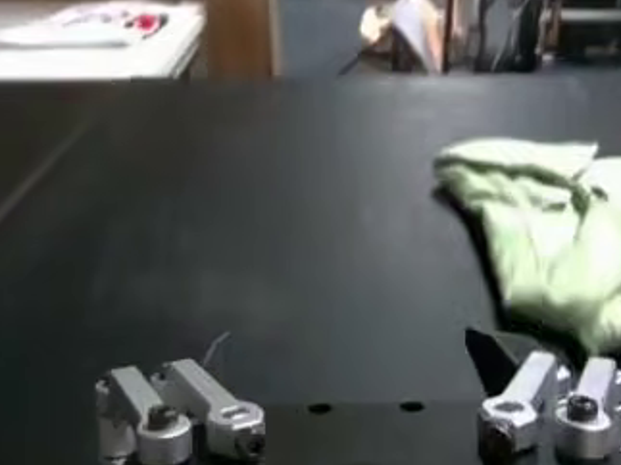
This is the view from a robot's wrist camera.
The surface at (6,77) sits 74.9 centimetres from the camera.
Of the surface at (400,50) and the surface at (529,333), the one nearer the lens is the surface at (529,333).
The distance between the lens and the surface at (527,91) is 67.8 centimetres.
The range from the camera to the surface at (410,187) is 47.6 centimetres.
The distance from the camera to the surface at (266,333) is 32.5 centimetres.
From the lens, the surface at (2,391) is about 28.9 centimetres away.
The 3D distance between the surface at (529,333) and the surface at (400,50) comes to 331.3 centimetres.
